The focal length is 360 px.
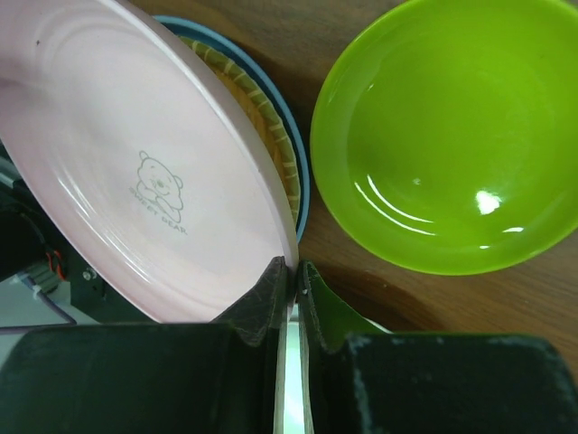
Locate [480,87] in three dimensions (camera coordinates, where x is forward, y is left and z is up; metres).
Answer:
(0.181, -0.094, 0.069)

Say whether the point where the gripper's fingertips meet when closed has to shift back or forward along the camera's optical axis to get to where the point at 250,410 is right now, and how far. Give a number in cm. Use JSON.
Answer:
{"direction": "back", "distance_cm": 9.3}

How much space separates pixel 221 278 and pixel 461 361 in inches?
6.93

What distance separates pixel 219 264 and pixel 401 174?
0.12 metres

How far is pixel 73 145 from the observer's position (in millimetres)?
201

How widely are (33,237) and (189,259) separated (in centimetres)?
25.0

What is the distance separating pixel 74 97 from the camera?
0.17 m

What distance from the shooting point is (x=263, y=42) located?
219 mm

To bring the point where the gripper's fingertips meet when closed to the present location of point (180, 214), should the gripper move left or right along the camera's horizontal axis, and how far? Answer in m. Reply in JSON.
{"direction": "left", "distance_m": 0.060}

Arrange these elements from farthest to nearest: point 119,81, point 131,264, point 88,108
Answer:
1. point 131,264
2. point 88,108
3. point 119,81

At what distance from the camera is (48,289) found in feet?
1.42

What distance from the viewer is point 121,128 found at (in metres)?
0.17

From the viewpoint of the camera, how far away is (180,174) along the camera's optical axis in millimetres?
169

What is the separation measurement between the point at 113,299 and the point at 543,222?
1.275ft

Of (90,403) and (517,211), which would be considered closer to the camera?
(90,403)

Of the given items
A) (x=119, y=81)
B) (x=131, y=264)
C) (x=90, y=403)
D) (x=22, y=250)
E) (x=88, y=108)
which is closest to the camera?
(x=90, y=403)

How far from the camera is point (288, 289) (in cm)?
12.9

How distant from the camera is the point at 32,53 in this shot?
16.0cm

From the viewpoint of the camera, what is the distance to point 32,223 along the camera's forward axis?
0.36m

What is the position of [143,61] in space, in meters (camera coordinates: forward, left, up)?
(0.135, 0.059, 0.061)

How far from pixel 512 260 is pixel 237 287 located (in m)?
0.15

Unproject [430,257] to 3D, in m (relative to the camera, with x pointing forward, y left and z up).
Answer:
(0.217, -0.082, -0.021)

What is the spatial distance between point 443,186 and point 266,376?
0.606 feet

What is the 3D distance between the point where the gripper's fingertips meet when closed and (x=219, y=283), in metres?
0.07

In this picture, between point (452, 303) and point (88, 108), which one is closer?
point (88, 108)

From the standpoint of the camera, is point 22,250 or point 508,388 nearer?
point 508,388

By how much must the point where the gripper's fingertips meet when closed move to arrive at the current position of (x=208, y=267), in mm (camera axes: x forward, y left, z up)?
(51, 48, -7)
